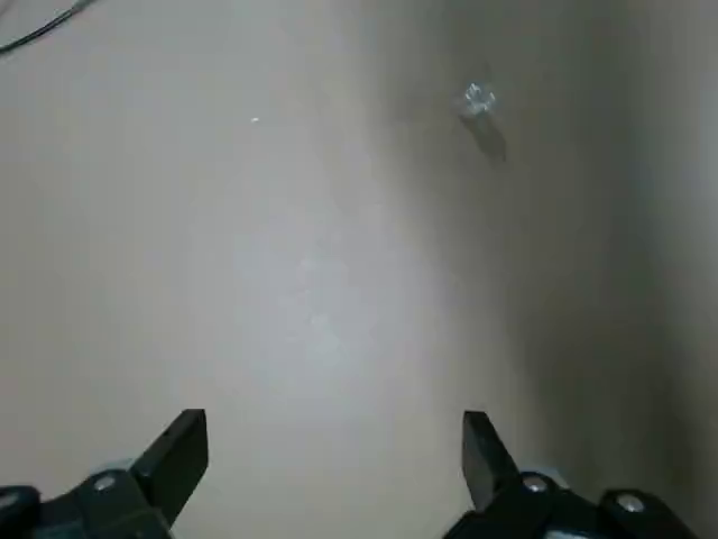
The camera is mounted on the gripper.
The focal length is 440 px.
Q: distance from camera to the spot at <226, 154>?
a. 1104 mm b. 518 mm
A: b.
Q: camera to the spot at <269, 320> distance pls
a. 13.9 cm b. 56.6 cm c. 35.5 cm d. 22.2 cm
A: b.
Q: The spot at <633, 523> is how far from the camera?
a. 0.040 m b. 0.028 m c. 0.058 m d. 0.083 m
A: d.
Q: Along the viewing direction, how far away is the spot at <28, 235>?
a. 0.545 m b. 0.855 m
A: a.
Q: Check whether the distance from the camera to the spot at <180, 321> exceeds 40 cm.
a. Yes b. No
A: a.
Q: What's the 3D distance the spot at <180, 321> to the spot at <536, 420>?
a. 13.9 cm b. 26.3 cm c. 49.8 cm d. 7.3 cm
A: c.
